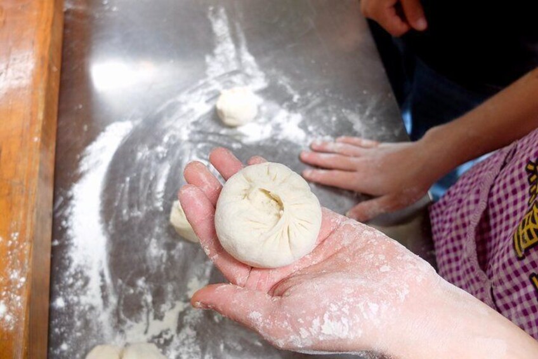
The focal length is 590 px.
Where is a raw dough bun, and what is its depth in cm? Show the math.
Location: (267, 215)
Edge pixels: (221, 191), (315, 241)
Size in the image = √((315 - 221)² + (241 - 191)²) = 106 px
Actual size ≈ 6.7 cm
Depth = focal length × actual size / size in the image = 590 × 6.7 / 106 = 37.3 cm
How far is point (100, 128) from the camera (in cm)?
49.8
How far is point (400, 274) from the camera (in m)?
0.338
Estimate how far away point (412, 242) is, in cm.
45.7
